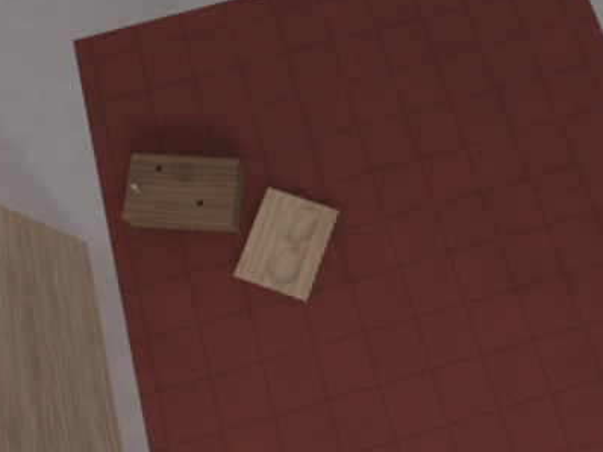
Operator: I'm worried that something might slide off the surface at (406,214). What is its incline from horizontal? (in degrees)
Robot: 0°
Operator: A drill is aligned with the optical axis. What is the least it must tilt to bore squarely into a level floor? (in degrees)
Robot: 13°
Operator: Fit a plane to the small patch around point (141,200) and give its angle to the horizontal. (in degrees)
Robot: 0°
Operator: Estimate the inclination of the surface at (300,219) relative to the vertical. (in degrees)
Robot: 89°
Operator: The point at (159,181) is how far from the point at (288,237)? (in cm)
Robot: 14 cm
